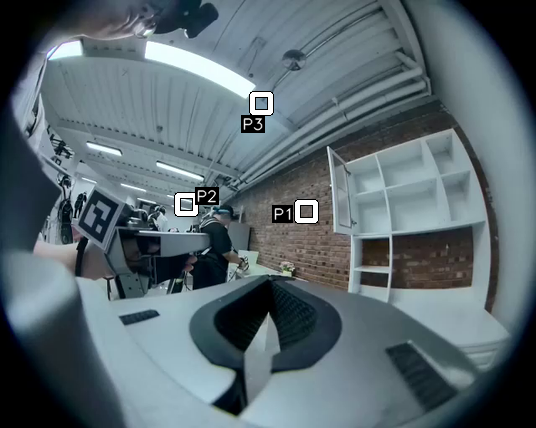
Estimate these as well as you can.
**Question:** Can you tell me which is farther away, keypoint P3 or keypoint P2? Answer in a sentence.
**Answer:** That's keypoint P2.

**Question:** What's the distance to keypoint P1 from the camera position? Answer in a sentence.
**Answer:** It's about 166 centimetres away.

